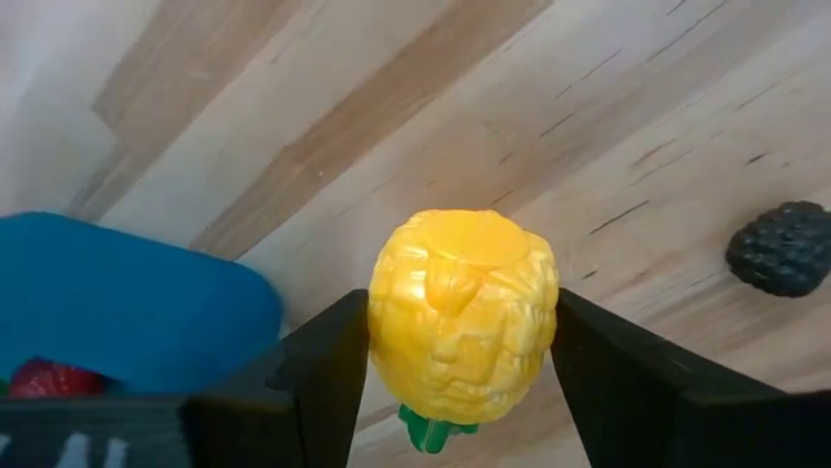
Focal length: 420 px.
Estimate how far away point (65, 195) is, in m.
0.16
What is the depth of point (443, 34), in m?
0.12
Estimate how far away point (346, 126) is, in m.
0.13
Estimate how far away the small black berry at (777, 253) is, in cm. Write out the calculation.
Real size ≈ 2.5 cm
Edge pixels: (777, 207), (777, 295)
Apparent size = 295 - 207 = 88 px
Distance = focal length · real size / apparent size = 420 · 2.5 / 88 = 11.9 cm
